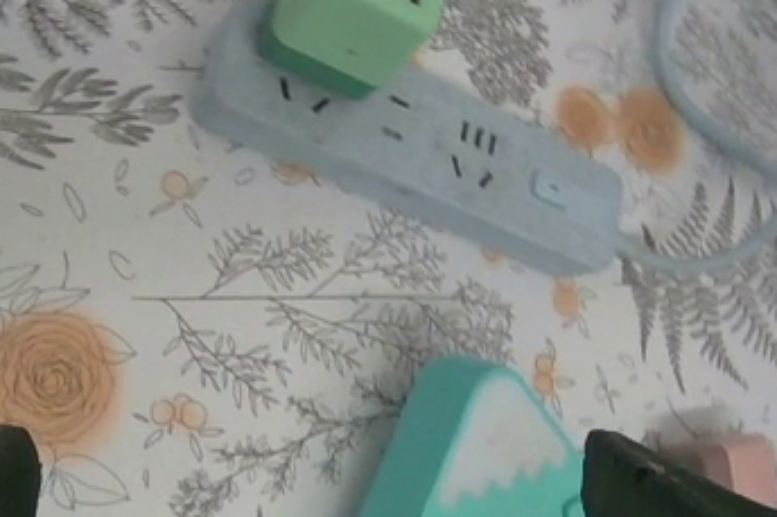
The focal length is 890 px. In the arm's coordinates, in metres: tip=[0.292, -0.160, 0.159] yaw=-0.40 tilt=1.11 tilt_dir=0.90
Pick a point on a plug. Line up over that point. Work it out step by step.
Plug: at (360, 3)
Spot straight below the gripper: (89, 464)
Gap right in the picture ~ 0.052 m
Gap up in the picture ~ 0.129 m
Picture right, in the arm's axes = (cos(yaw), sin(yaw)) = (cos(-0.40), sin(-0.40)) = (0.921, -0.389)
Picture up, in the arm's axes = (-sin(yaw), cos(yaw)) = (0.389, 0.921)
Move = gap right * picture right + gap up * picture up = 0.052 * (0.921, -0.389) + 0.129 * (0.389, 0.921) = (0.098, 0.099) m
Target = tip + move = (0.292, -0.160) + (0.098, 0.099) = (0.390, -0.061) m
Distance to move = sqrt(0.098**2 + 0.099**2) = 0.139 m
Lined up before moving (within 0.02 m)? 0.139 >= 0.02, so no
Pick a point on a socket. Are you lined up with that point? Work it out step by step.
Socket: at (425, 150)
Spot straight below the gripper: (89, 464)
Gap right in the picture ~ 0.105 m
Gap up in the picture ~ 0.111 m
Picture right, in the arm's axes = (cos(yaw), sin(yaw)) = (cos(-0.40), sin(-0.40)) = (0.921, -0.389)
Picture up, in the arm's axes = (-sin(yaw), cos(yaw)) = (0.389, 0.921)
Move = gap right * picture right + gap up * picture up = 0.105 * (0.921, -0.389) + 0.111 * (0.389, 0.921) = (0.140, 0.061) m
Target = tip + move = (0.292, -0.160) + (0.140, 0.061) = (0.432, -0.099) m
Distance to move = sqrt(0.140**2 + 0.061**2) = 0.153 m
Lined up (within 0.02 m)? 0.153 >= 0.02, so no
